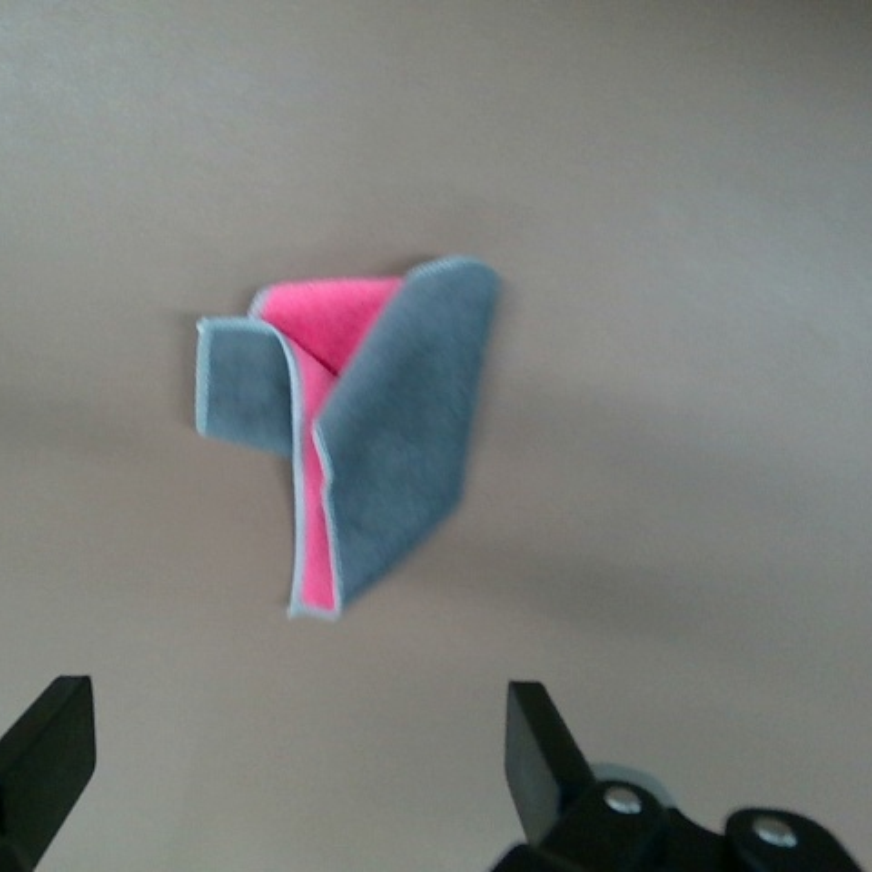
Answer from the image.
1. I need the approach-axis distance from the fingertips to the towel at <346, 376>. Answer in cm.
22.0
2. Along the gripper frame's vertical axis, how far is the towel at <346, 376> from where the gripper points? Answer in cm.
6.8 up
